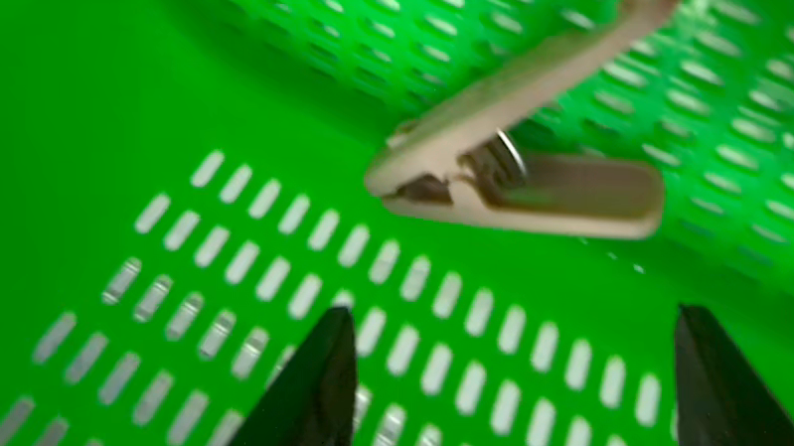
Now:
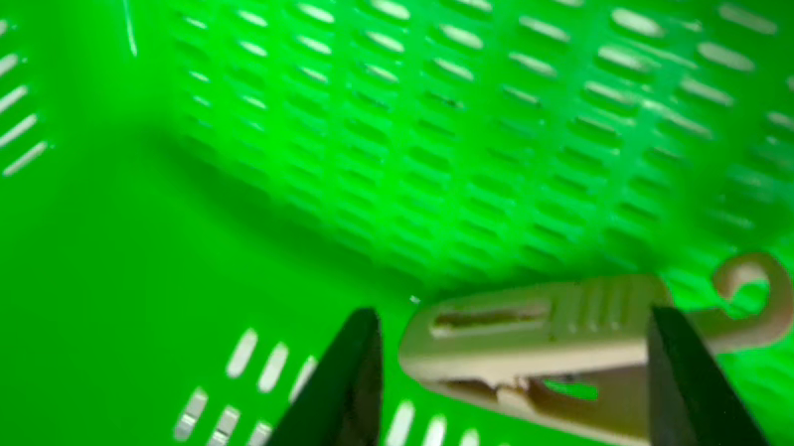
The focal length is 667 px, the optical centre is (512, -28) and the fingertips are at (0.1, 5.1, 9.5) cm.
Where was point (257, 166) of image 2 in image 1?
out of view
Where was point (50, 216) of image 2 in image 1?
[38, 6]
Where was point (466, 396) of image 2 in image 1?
[424, 208]
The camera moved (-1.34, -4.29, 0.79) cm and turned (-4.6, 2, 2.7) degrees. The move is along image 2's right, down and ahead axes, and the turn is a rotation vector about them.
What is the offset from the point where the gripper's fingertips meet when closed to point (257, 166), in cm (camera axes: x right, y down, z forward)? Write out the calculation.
In image 1: out of view, so can't triangulate
Estimated depth ≈ 13.3 cm
Right of the camera ≈ -5.1 cm
Down from the camera ≈ 3.6 cm
From the fingertips = (right, down, depth) − fingertips = (-5.1, 3.6, 13.3) − (0.1, 5.1, 9.5) = (-5.2, -1.5, 3.8) cm
Would closing now pinch that exact spot? no
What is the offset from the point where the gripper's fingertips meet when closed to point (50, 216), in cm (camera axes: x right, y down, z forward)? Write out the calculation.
In image 1: (38, 6)
Lens distortion: small
Corrected for the turn = (38, 6) rotated by (4.6, -2, -2.7) degrees = (4, -24)
Disparity in y = -24 − 216 = -240 px
Pixels from centre = -24 − (-28) = 4 px
Depth = (focal length × move down − pixels from centre × move ahead) / disparity = (667 × (-4.29) − 4 × 0.79) / (-240) = (-2861.43 − 3.16) / (-240) = -2864.59 / (-240) = 11.9 cm
Right of the camera ≈ -8.3 cm
Down from the camera ≈ 4.1 cm
From the fingertips = (right, down, depth) − fingertips = (-8.3, 4.1, 11.9) − (0.1, 5.1, 9.5) = (-8.4, -1.0, 2.4) cm
Would closing now pinch that exact spot? no
